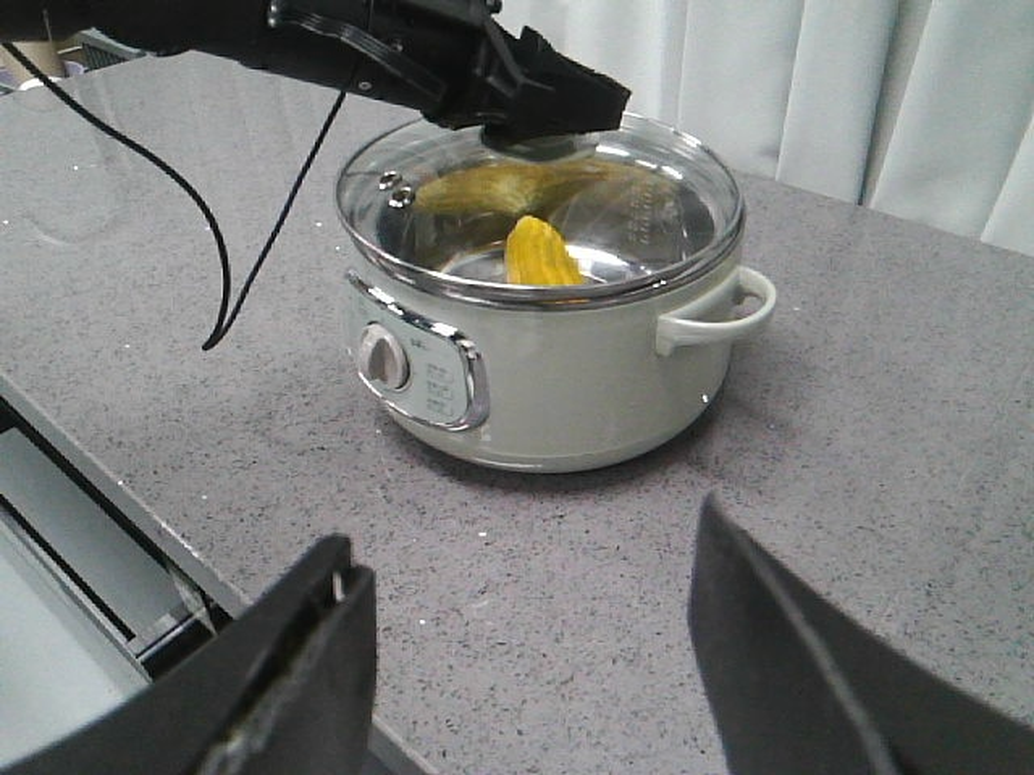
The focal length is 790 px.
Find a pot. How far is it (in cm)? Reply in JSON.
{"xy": [522, 378], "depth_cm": 41.2}
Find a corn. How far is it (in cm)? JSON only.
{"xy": [537, 259], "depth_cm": 50.9}
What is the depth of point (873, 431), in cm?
51.0
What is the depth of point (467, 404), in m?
0.424
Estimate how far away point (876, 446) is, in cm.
50.1
